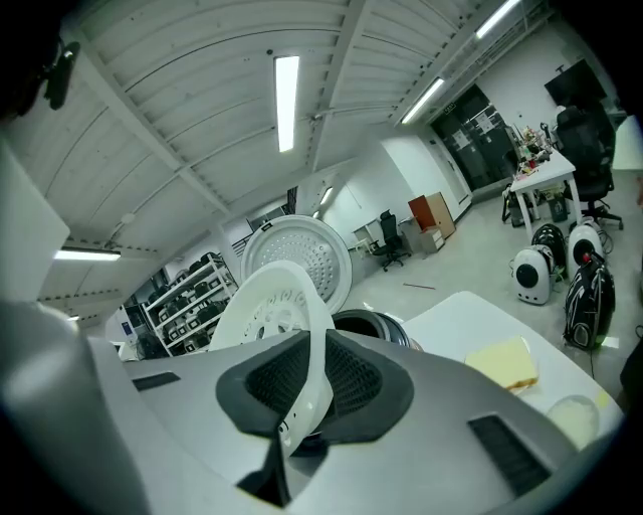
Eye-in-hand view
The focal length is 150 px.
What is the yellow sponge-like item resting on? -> A white table
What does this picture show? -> A wide-angle view from a gripper with a white perforated strainer-like object in front of it, in a large white workspace with desks, office chairs, backpacks and shelves.
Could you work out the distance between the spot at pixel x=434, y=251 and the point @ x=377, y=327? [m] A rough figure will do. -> It's about 2.9m.
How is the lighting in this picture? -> The room is brightly lit by long ceiling lights, while the corners of the picture are dark.
